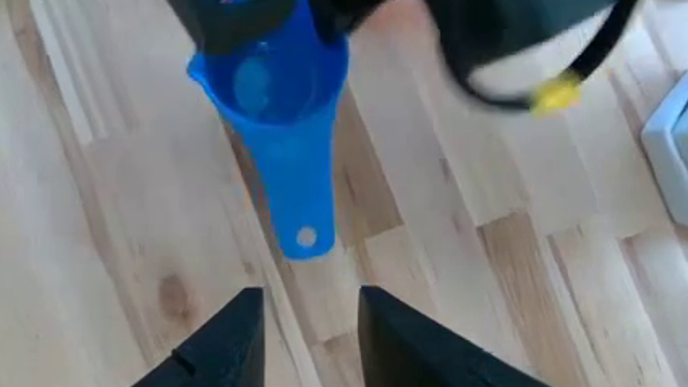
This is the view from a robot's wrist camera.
Query: Is the gripper's aim off the blue cup at (274, 85) by no more than 5 centimeters?
Result: yes
